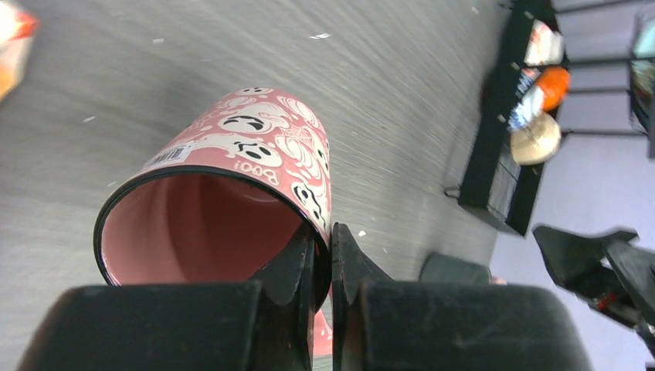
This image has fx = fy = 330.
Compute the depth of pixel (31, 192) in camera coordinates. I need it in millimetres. Around 203 millimetres.
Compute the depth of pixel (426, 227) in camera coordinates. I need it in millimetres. Around 551 millimetres.
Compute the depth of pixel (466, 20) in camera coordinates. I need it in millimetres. Around 533 millimetres.
